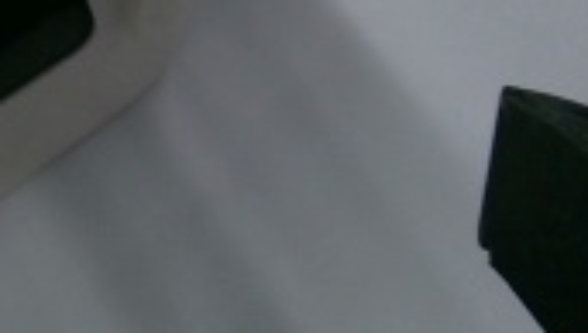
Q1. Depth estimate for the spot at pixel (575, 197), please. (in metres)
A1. 0.091m.

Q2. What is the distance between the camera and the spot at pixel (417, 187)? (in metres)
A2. 0.259m.

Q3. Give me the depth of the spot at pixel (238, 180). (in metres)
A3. 0.247m.

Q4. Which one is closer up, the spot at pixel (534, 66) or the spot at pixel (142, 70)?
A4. The spot at pixel (142, 70).

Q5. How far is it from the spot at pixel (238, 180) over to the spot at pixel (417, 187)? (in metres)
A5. 0.059m.

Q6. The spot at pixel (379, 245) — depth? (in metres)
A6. 0.252m.

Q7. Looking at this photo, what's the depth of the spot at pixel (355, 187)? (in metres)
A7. 0.255m.

